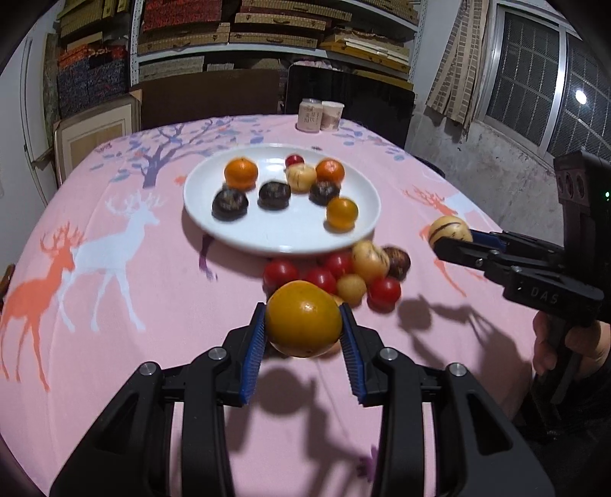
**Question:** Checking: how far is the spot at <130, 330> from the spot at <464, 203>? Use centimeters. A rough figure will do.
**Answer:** 58

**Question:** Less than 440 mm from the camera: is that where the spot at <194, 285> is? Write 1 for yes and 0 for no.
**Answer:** 1

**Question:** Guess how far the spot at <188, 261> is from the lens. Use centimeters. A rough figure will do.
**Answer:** 22

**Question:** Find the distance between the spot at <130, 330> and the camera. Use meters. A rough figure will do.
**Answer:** 0.15

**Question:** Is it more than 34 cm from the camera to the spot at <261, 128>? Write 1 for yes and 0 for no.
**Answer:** 1

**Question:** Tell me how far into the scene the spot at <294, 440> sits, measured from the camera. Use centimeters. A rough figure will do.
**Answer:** 12

